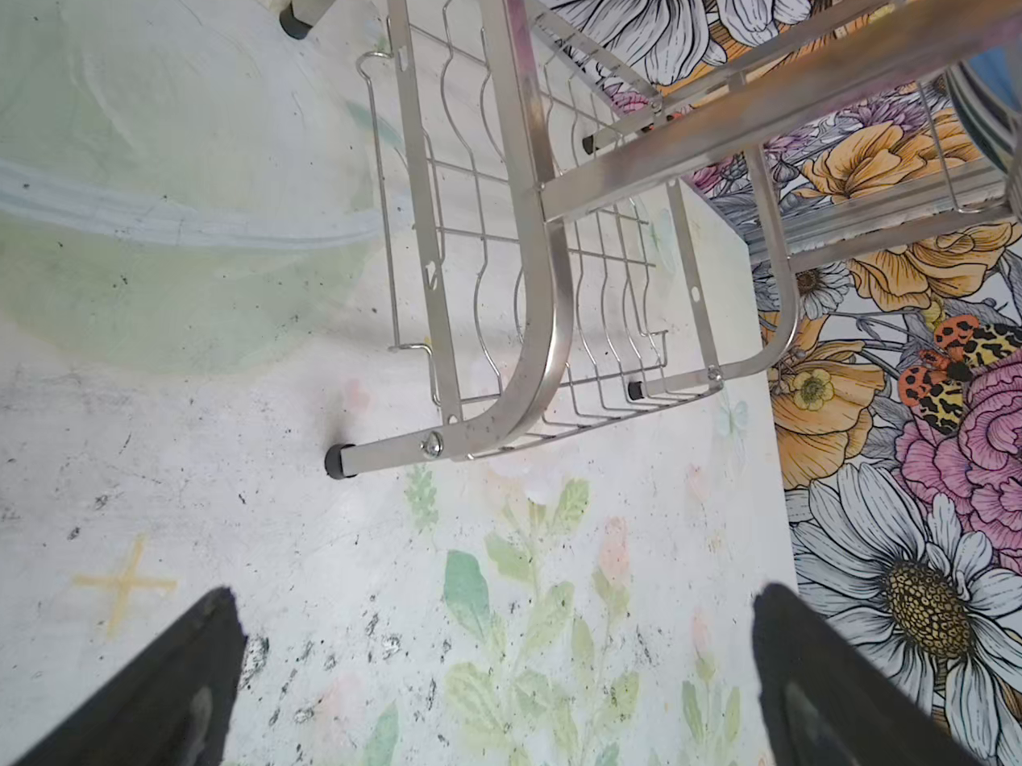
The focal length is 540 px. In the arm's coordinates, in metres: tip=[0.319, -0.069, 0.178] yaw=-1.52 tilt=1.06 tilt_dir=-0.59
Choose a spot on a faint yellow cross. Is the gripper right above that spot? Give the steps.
Faint yellow cross: at (127, 588)
Going straight down, the gripper lands at: (170, 553)
Gap right in the image ≈ -0.013 m
Gap up in the image ≈ -0.010 m
Image right, in the arm's axes = (cos(yaw), sin(yaw)) = (cos(-1.52), sin(-1.52)) = (0.051, -0.999)
Image up, in the arm's axes = (-sin(yaw), cos(yaw)) = (0.999, 0.051)
Move = gap right * image right + gap up * image up = -0.013 * (0.051, -0.999) + (-0.010) * (0.999, 0.051) = (-0.011, 0.012) m
Goal = tip + move = (0.319, -0.069) + (-0.011, 0.012) = (0.308, -0.057) m
Distance to move = sqrt((-0.011)^2 + 0.012^2) = 0.016 m
Lined up (within 0.02 m)? 0.016 < 0.02, so yes
